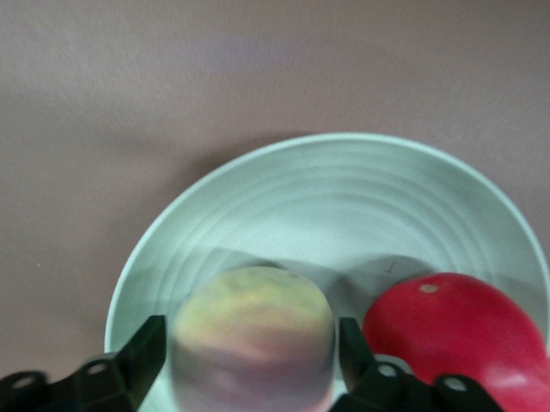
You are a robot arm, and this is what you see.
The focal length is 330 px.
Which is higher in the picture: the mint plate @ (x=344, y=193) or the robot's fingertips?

The mint plate @ (x=344, y=193)

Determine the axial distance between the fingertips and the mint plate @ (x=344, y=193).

About 1.6 centimetres

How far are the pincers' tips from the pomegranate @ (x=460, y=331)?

About 9.0 centimetres

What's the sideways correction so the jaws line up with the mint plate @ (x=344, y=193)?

Right by 4.6 centimetres

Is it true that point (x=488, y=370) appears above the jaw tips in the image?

No

